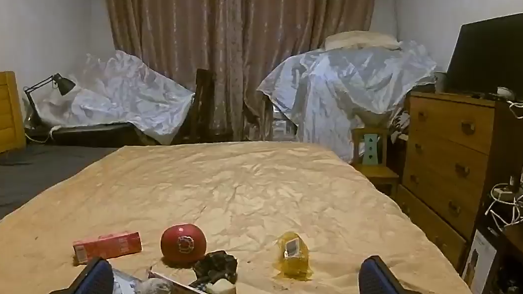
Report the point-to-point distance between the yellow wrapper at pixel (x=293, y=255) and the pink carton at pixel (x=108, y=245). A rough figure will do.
That's roughly 32 centimetres.
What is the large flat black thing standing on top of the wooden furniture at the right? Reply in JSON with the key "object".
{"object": "screen"}
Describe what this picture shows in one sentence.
A bedroom with several small items lying on a bed covered in a yellowish sheet, with brown curtains, furniture under plastic covers and a wooden chest of drawers around it.
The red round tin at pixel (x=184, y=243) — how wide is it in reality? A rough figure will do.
It measures about 8 centimetres.
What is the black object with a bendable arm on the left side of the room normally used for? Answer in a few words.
Lighting a desk or work area
